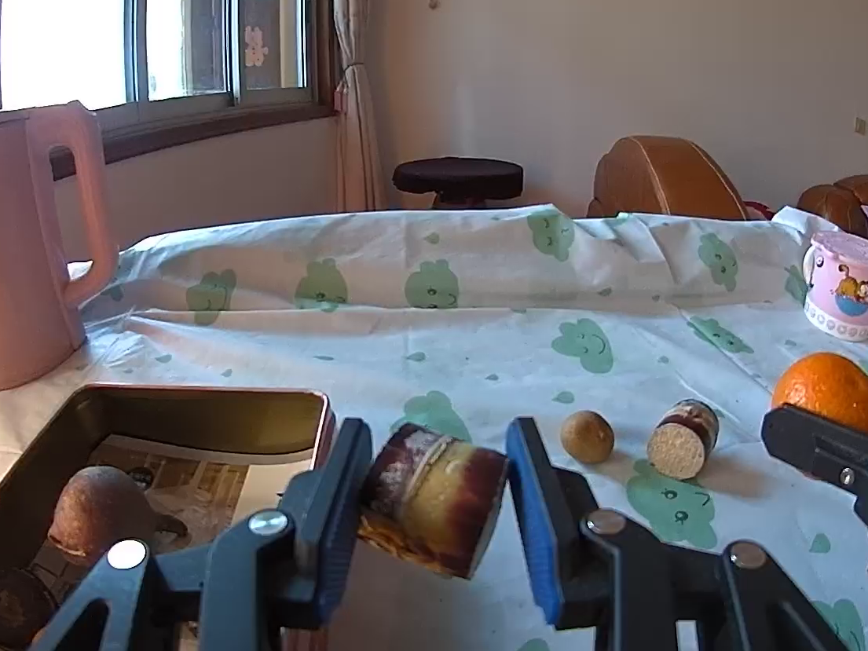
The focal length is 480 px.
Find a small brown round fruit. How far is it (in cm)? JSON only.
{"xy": [584, 433], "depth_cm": 22.9}
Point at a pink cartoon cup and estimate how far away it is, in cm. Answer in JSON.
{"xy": [846, 267], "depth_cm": 32.1}
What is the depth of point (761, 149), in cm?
206.0
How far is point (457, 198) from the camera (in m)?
2.098
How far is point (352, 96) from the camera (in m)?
2.156
